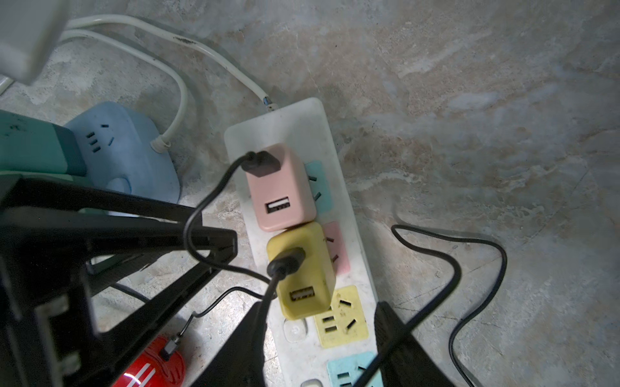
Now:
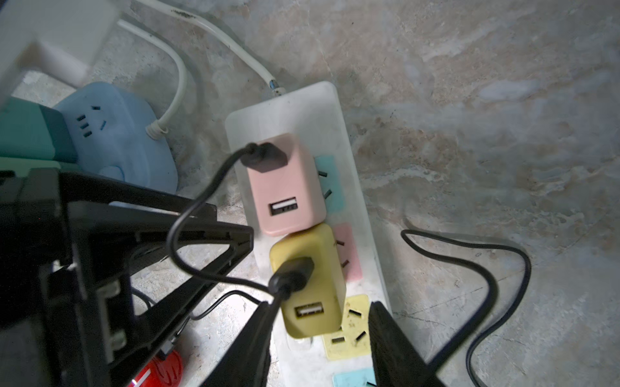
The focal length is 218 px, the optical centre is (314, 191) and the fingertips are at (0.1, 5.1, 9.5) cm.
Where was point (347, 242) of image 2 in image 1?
[336, 239]
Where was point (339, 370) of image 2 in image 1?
[333, 356]
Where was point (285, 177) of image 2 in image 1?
[279, 180]
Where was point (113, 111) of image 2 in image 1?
[120, 128]
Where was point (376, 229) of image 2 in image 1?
[362, 227]
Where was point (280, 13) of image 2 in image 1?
[272, 38]
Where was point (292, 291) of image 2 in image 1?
[286, 273]
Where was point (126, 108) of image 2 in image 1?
[132, 125]
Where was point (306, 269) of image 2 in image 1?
[298, 256]
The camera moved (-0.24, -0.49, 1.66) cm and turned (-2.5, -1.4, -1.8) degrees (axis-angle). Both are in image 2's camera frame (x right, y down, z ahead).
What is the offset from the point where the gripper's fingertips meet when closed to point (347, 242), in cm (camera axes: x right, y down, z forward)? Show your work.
Match in image 1: (336, 239)
Lens distortion: small
Corrected for the turn = (336, 239) rotated by (2.5, 1.4, 1.8) degrees = (340, 230)
Disparity in y = 230 − 242 = -12 px
Pixels from centre = 230 − 191 = 39 px
Depth = (focal length × move down − pixels from centre × move ahead) / disparity = (218 × (-0.49) − 39 × 1.66) / (-12) = (-106.82 − 64.74) / (-12) = -171.56 / (-12) = 14.3 cm
Right of the camera ≈ 2.1 cm
Down from the camera ≈ 3.1 cm
Offset = (right, down, depth) − fingertips = (2.1, 3.1, 14.3) − (0.1, 5.1, 9.5) = (2.0, -2.0, 4.8) cm
Between the fingers? no
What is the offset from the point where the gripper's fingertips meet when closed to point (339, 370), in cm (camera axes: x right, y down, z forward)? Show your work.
Match in image 1: (333, 356)
Lens distortion: small
Corrected for the turn = (333, 356) rotated by (2.5, 1.4, 1.8) degrees = (333, 342)
Disparity in y = 342 − 370 = -28 px
Pixels from centre = 342 − 191 = 151 px
Depth = (focal length × move down − pixels from centre × move ahead) / disparity = (218 × (-0.49) − 151 × 1.66) / (-28) = (-106.82 − 250.66) / (-28) = -357.48 / (-28) = 12.8 cm
Right of the camera ≈ 1.4 cm
Down from the camera ≈ 9.8 cm
Offset = (right, down, depth) − fingertips = (1.4, 9.8, 12.8) − (0.1, 5.1, 9.5) = (1.3, 4.7, 3.3) cm
Between the fingers? no
